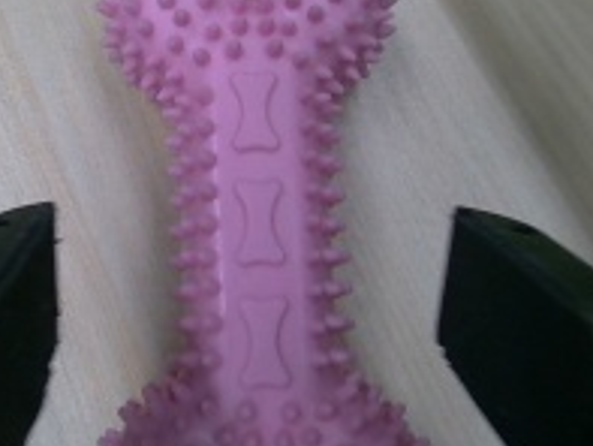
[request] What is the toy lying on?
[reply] A pale surface with wood-like grain
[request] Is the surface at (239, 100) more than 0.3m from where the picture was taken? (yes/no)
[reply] No.
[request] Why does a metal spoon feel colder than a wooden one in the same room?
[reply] Metal conducts heat away from your hand faster than wood does.
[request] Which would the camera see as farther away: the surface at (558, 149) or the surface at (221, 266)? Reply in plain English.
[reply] The surface at (558, 149) sits farther back.
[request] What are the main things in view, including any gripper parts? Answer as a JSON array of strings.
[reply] ["pink spiky bone-shaped toy", "pale wood-grain surface", "two black gripper fingers"]
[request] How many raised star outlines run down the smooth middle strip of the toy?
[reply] No stars; three bone-shaped outlines
